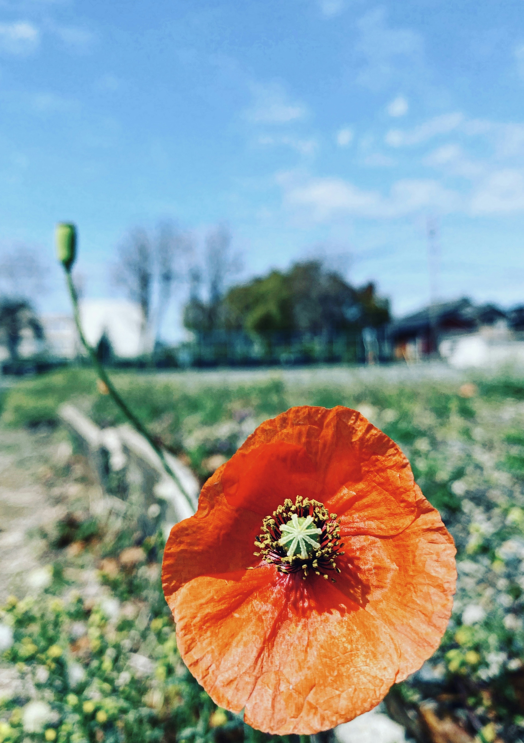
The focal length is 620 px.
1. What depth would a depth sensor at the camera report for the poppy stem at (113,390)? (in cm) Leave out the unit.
18.8
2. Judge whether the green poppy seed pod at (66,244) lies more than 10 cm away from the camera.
yep
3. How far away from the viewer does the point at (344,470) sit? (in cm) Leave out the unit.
16.8
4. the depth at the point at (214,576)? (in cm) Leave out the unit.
16.2
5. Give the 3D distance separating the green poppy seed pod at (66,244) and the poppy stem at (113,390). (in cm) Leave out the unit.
4.8
